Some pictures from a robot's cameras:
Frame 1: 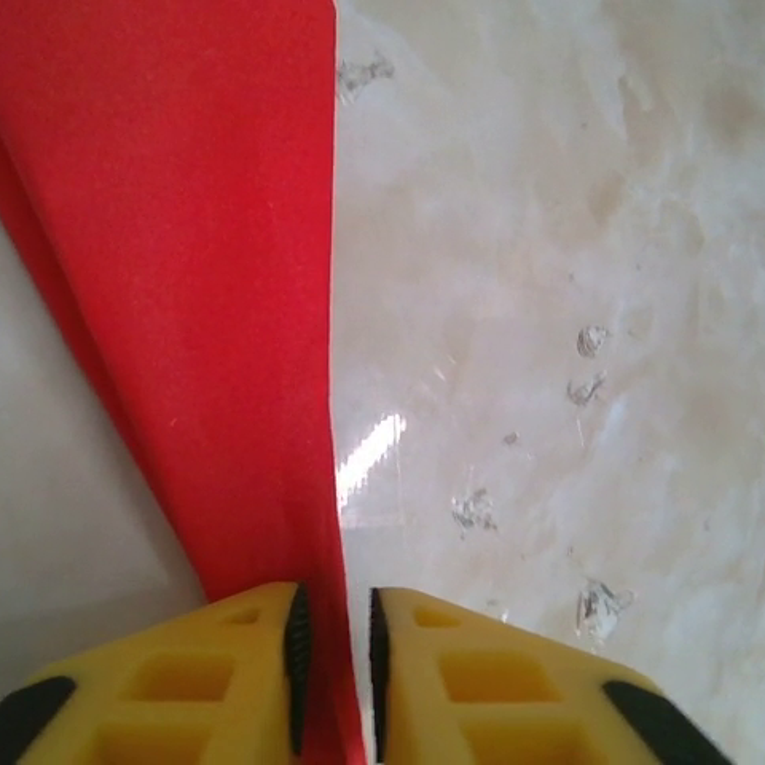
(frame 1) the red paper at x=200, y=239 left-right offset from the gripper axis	1.9 cm to the left.
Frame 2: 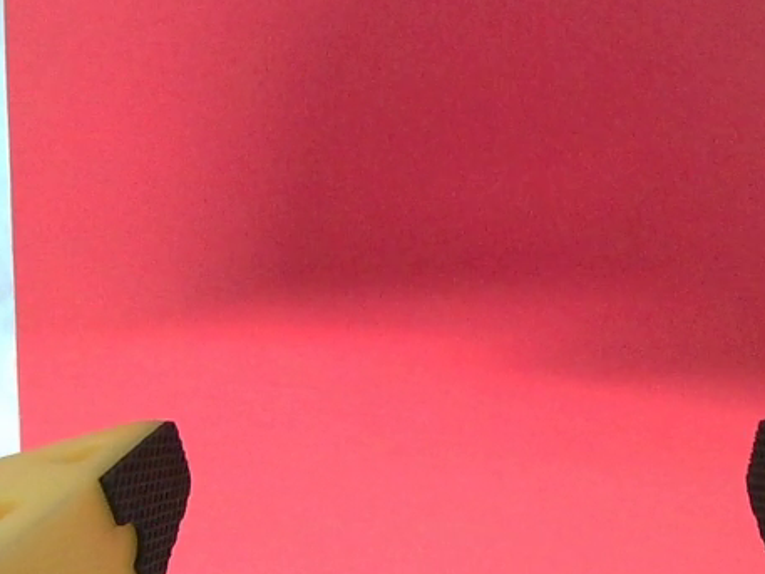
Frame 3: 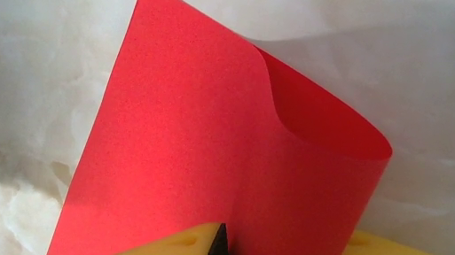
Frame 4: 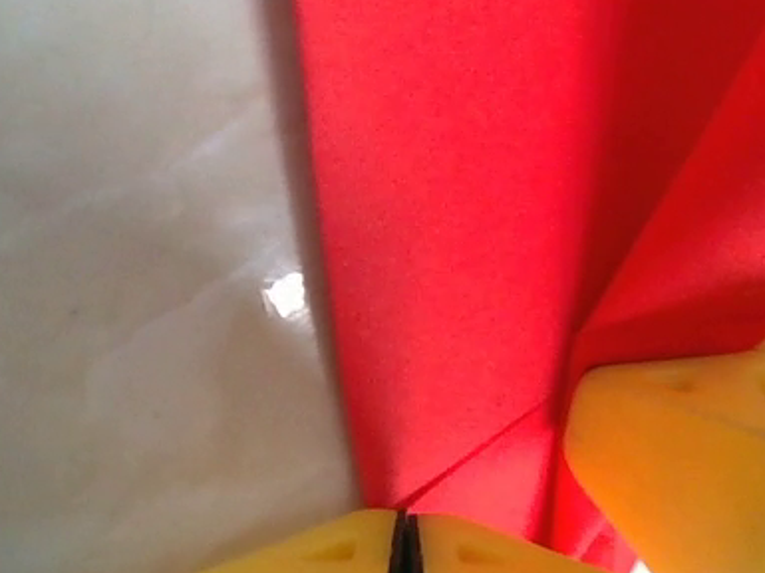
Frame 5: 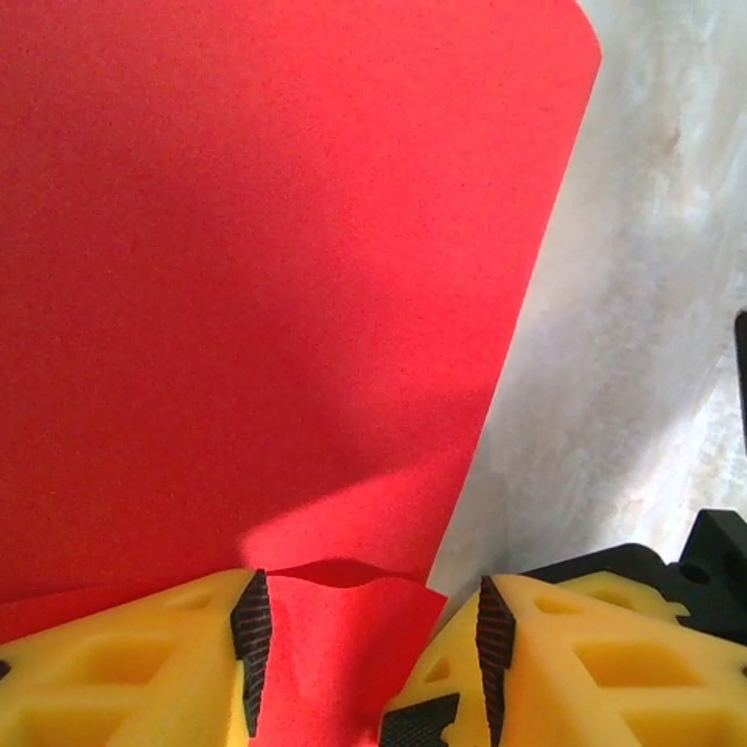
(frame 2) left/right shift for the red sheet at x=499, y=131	0.6 cm to the right.
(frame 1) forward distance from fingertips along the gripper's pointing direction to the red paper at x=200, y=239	1.8 cm.
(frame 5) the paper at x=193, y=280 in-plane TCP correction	2.3 cm to the left and 4.9 cm up.
